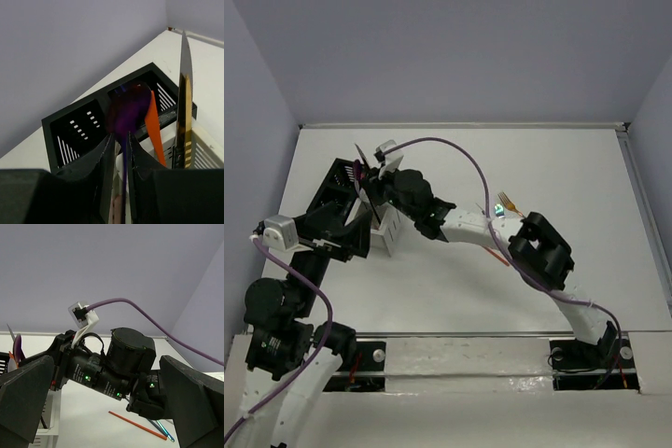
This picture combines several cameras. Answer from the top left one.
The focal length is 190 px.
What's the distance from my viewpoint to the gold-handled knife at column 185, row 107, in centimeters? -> 17.8 cm
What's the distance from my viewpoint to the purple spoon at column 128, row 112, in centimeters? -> 16.3 cm
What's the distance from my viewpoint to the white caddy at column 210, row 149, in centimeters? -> 17.3 cm
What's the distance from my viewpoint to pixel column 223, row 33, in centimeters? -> 45.6 cm
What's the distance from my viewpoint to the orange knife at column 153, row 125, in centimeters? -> 18.1 cm
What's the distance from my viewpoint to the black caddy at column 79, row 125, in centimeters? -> 28.8 cm
